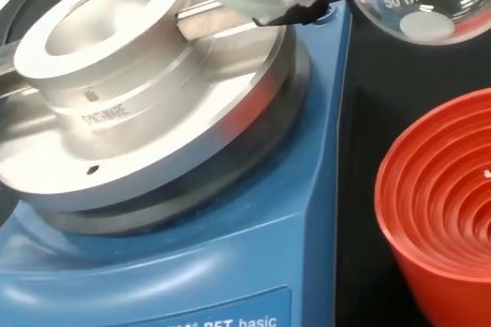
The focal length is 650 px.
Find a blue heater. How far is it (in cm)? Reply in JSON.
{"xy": [163, 255], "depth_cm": 24.7}
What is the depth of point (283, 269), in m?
0.23
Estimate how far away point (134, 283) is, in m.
0.24
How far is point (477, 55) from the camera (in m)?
0.36
